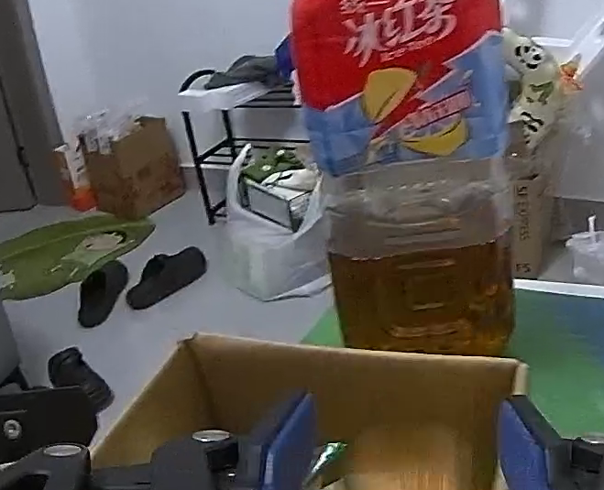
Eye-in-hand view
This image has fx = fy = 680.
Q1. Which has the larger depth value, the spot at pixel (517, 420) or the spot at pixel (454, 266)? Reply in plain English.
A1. Comparing the spot at pixel (517, 420) with the spot at pixel (454, 266), the object at greater depth is the spot at pixel (454, 266).

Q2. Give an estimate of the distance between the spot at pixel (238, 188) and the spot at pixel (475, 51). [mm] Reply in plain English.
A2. The distance separating the spot at pixel (238, 188) and the spot at pixel (475, 51) is roughly 1569 mm.

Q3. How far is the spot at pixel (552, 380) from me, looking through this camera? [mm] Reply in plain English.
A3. The photo places the spot at pixel (552, 380) at a depth of 372 mm.

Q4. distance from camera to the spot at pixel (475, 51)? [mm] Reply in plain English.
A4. The camera is separated from the spot at pixel (475, 51) by 303 mm.

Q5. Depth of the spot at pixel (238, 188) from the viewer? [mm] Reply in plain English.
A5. The photo places the spot at pixel (238, 188) at a depth of 1851 mm.

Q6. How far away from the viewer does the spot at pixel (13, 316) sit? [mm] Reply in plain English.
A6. The scene depth at the spot at pixel (13, 316) is 2018 mm.

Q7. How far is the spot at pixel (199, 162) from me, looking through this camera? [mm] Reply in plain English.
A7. The spot at pixel (199, 162) appears at a camera distance of 2245 mm.

